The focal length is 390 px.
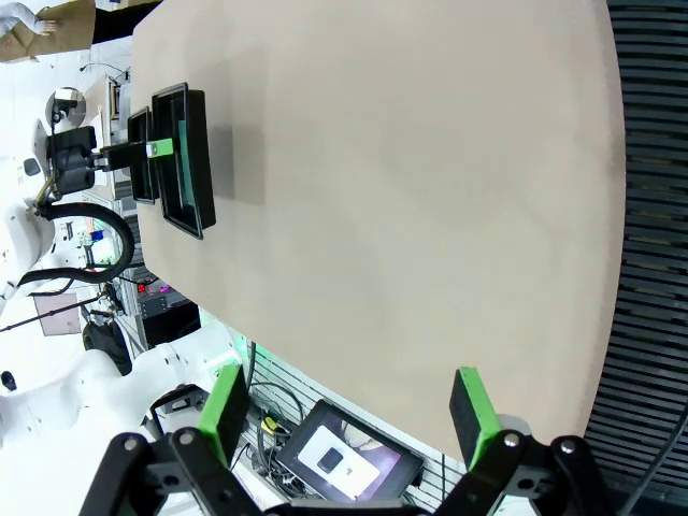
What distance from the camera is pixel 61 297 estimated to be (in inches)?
87.04

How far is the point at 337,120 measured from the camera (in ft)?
1.160

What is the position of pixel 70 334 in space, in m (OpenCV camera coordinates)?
(-2.147, 0.524, 2.454)

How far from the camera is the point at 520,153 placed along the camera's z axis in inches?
9.65

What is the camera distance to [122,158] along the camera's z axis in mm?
425

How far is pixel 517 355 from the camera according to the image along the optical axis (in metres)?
0.285

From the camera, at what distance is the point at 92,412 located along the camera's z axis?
0.646m

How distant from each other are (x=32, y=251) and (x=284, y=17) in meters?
0.443

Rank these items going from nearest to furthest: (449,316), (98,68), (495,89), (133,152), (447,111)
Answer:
(495,89)
(447,111)
(449,316)
(133,152)
(98,68)

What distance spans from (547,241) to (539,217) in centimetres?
1.8

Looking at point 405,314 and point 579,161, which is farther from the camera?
point 405,314

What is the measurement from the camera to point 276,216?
0.454 m

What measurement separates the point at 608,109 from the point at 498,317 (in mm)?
180

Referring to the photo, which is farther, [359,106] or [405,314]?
[405,314]

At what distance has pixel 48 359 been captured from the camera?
2.330 meters

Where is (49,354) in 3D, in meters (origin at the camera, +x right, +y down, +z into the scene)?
(-2.306, 0.676, 2.339)

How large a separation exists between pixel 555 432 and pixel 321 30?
0.432 meters

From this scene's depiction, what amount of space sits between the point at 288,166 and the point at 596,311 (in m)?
0.336

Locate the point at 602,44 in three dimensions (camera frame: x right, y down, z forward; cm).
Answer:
(16.9, -14.6, 17.9)

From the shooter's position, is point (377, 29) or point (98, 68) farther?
point (98, 68)

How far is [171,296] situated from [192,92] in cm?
173.7

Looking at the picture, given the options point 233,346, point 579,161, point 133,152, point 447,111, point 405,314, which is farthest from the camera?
point 233,346

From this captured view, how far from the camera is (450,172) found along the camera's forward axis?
0.946ft
